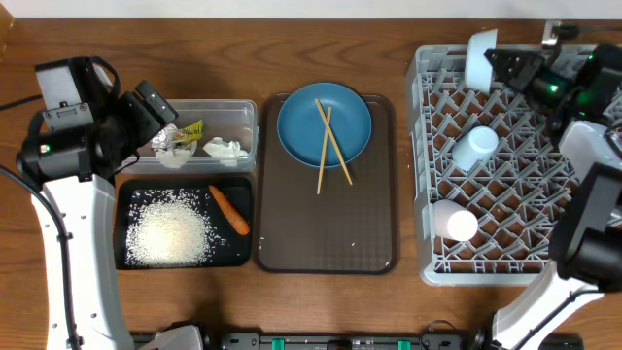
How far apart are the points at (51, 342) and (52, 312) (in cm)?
2.5
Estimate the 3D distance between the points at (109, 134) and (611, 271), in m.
0.582
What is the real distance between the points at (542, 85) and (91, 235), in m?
0.717
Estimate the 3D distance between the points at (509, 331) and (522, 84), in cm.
39.9
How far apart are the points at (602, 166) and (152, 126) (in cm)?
56.6
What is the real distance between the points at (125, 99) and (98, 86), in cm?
8.2
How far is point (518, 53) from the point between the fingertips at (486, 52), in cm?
5.9
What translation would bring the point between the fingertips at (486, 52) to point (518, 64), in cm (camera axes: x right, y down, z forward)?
4.2, 3.1, -3.8
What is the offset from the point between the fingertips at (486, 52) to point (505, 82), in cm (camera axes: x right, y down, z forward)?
2.1, 6.1, -3.4
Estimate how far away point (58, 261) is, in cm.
40.5
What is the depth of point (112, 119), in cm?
55.6
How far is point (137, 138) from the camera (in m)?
0.604
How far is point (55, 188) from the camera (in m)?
0.426
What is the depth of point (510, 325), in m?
0.644
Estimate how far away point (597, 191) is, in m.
0.497
